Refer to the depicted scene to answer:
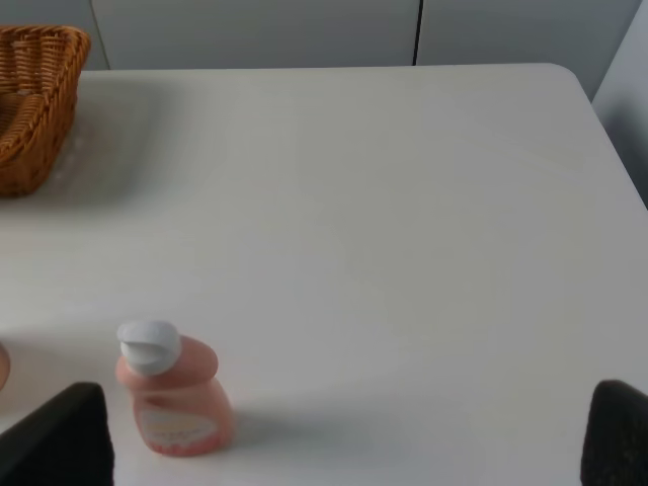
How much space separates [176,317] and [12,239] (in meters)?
0.15

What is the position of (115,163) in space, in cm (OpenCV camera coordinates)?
(-18.4, -7.0, 54.4)

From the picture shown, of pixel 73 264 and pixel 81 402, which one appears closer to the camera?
pixel 81 402

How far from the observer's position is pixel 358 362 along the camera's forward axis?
0.42 meters

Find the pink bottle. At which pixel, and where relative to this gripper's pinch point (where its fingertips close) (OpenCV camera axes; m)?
[173,400], offset (-0.083, 0.053, 0.207)

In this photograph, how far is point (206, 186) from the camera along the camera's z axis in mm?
528

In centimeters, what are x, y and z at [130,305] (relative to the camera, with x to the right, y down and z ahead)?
(-14.1, 4.4, 44.5)

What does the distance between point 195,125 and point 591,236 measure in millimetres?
362

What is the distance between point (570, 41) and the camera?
705 millimetres

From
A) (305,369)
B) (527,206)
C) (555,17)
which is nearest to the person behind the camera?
(305,369)

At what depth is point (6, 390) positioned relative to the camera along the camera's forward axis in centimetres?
39.9

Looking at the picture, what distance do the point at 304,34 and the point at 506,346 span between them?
0.44 m

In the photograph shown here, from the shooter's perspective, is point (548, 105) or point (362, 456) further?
point (548, 105)

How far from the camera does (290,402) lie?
0.40m

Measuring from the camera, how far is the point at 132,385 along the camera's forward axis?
1.050 ft

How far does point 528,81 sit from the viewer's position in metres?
0.64

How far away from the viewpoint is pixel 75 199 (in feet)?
1.68

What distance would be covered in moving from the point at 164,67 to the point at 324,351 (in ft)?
1.57
